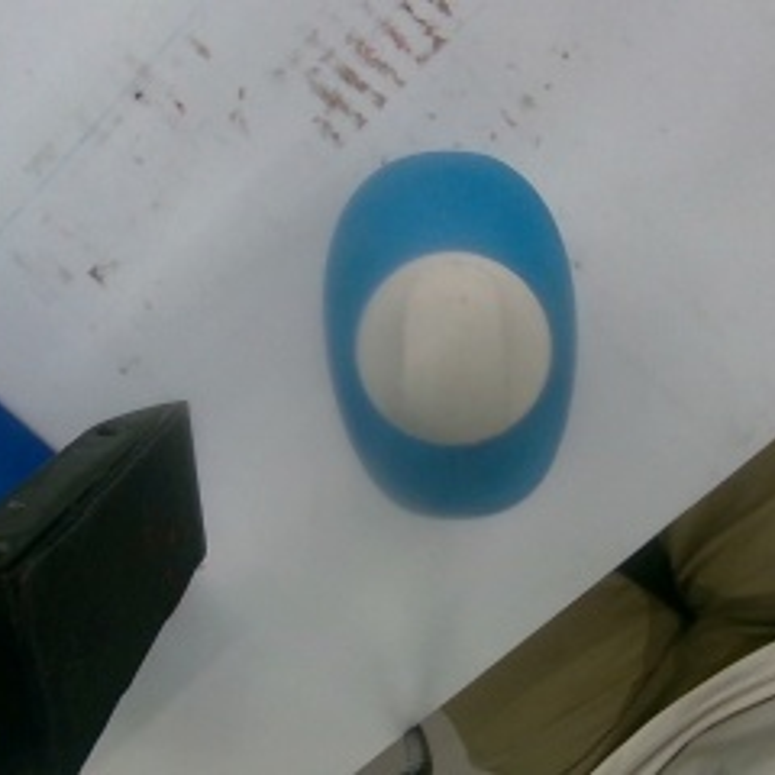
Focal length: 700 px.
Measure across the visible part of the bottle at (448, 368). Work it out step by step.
Real span ≈ 7.8 cm
Edge pixels: (448, 153), (448, 515)
Apparent span = 515 - 153 = 362 px
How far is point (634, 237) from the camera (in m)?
0.307
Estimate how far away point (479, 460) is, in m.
0.132
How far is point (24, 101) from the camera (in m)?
0.291
